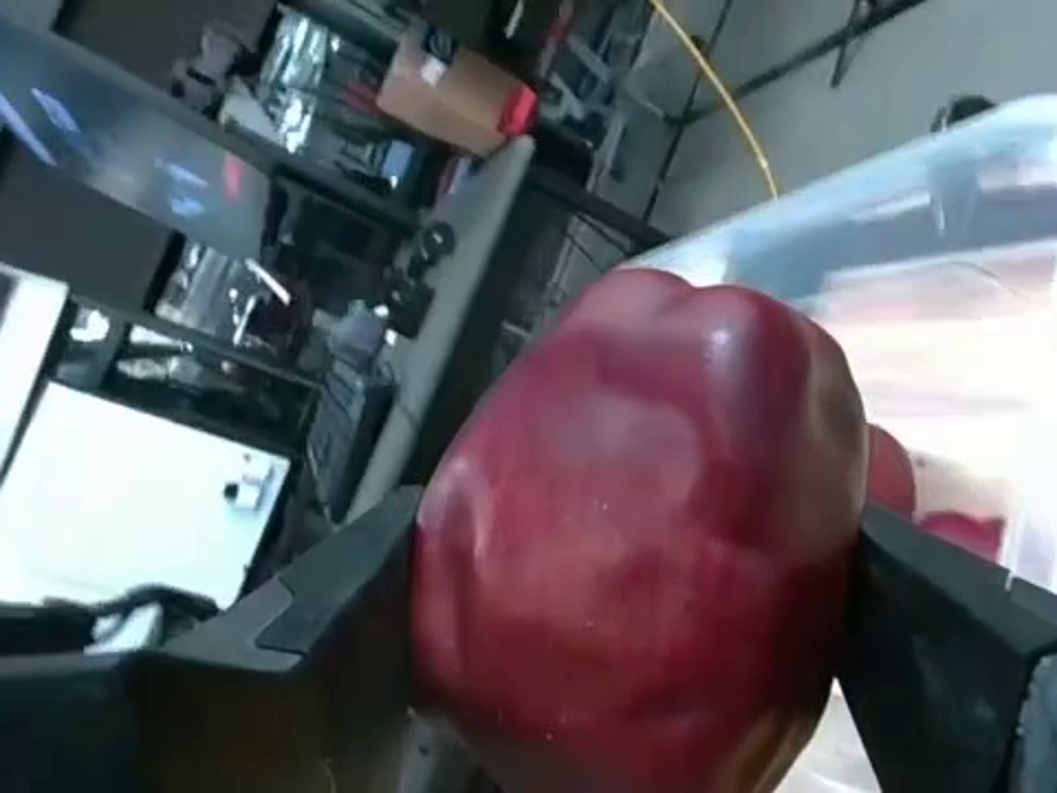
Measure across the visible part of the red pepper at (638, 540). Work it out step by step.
Real size ≈ 5.2 cm
Edge pixels: (420, 505), (849, 574)
Apparent size = √((849 − 420)² + (574 − 505)²) = 435 px
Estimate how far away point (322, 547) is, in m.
0.08
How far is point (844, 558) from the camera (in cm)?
8.5
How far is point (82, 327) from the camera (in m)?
2.87
